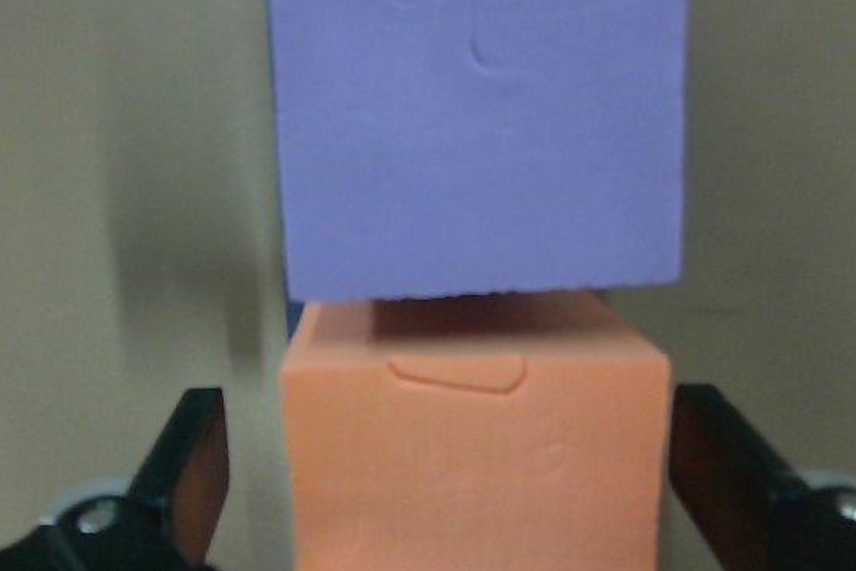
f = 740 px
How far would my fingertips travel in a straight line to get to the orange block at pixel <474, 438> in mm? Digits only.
46
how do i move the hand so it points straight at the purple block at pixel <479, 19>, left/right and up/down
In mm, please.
1 right / 77 up
